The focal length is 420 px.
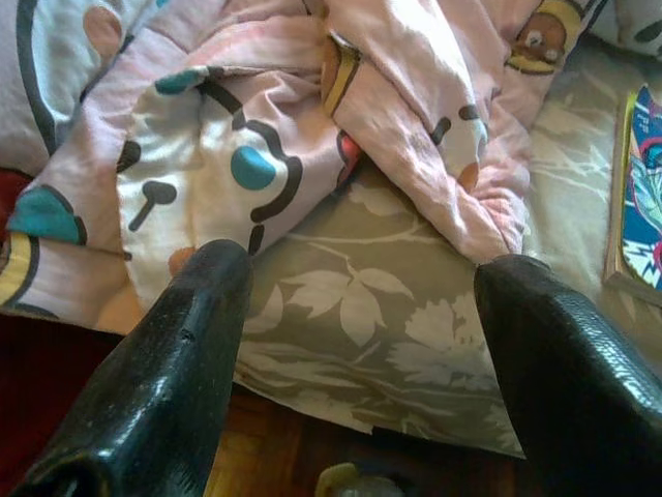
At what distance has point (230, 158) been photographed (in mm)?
254

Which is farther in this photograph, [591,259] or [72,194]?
[591,259]

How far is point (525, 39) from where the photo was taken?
350 millimetres

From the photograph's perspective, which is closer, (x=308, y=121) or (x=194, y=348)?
(x=194, y=348)

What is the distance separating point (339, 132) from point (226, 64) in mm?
85

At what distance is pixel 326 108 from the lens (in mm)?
288

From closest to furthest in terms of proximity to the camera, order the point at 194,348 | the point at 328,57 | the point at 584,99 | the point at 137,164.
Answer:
the point at 194,348 → the point at 137,164 → the point at 328,57 → the point at 584,99

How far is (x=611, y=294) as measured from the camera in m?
0.294

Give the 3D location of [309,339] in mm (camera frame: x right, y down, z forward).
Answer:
(-16, 67, 322)

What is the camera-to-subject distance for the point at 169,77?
0.250 m

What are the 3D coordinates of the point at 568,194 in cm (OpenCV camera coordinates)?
(18.8, -4.5, 33.0)

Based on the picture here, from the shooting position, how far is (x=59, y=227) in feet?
0.827

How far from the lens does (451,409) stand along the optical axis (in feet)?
1.208

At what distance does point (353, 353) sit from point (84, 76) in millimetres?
271

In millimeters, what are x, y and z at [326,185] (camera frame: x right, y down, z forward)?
(-3, -43, 278)

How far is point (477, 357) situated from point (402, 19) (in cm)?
23.9

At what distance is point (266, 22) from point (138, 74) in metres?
0.098

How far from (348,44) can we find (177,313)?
26.4 cm

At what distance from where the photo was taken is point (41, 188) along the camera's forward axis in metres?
0.255

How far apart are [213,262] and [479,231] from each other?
0.757 ft

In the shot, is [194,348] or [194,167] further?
[194,167]

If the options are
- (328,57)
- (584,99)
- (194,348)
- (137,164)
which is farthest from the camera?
(584,99)

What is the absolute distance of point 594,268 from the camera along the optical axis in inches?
11.78
